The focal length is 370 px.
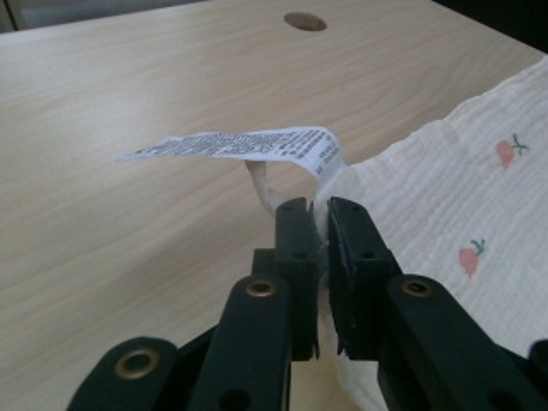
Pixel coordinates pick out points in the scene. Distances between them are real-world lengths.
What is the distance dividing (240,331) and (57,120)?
0.247 meters

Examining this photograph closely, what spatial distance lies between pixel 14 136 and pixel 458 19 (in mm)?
538

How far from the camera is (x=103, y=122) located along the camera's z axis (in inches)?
10.07

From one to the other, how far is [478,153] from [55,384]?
247 mm

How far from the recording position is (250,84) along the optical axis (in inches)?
12.38

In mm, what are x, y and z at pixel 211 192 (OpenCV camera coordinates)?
(-38, -8, 228)

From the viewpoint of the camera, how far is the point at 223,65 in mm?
327

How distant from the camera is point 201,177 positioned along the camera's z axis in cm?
23.5

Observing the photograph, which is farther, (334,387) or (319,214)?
(334,387)

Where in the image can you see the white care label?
[245,146]

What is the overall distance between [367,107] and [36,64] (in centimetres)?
26.5

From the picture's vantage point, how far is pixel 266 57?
0.350m

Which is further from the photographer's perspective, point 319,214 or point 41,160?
point 41,160

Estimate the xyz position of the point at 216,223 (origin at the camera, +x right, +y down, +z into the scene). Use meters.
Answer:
(-0.032, 0.010, 0.212)

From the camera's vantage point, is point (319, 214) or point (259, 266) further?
point (319, 214)

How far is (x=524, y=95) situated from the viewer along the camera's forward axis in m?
0.233

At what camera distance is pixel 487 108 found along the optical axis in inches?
9.13

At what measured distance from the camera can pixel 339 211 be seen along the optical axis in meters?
0.100
